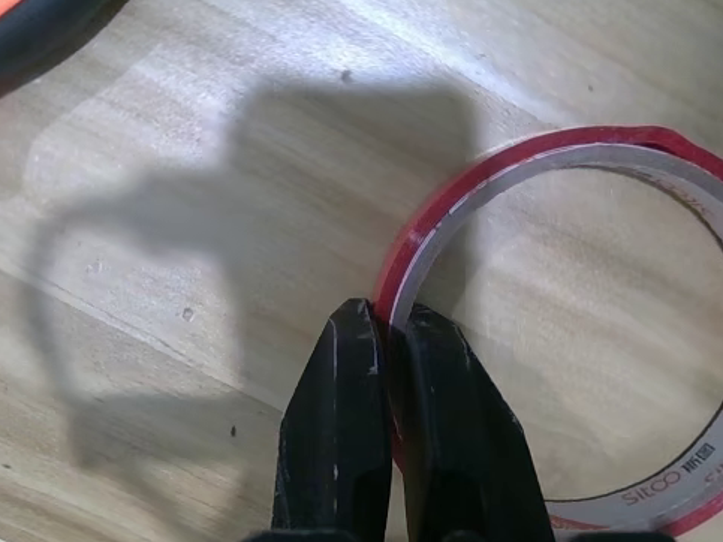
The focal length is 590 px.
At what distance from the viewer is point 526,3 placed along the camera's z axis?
0.115m

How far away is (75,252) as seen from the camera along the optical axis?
0.388 feet

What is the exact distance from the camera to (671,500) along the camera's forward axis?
13.1 centimetres

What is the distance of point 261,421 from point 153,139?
0.061 metres

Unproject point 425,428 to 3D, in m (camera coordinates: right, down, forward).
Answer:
(0.009, 0.023, 0.086)

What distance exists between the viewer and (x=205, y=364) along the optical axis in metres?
0.121

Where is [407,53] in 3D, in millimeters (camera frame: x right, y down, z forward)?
(9, -42, 115)

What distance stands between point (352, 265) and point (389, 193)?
16 millimetres

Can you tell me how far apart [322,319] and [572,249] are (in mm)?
55

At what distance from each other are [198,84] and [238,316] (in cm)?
4.6

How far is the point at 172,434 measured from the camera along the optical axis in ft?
0.402

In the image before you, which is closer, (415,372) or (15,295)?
(415,372)

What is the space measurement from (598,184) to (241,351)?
0.082 meters

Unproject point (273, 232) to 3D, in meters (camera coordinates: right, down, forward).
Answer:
(-0.018, -0.008, 0.118)

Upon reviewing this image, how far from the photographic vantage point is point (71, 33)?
0.368 feet

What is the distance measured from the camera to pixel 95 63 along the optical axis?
0.375ft

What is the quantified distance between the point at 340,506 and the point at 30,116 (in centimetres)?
9.7

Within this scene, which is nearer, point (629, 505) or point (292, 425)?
point (292, 425)

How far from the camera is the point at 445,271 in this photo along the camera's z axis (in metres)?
0.128

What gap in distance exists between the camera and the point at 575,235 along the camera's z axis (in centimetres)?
12.8

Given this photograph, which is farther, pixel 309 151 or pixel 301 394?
pixel 309 151
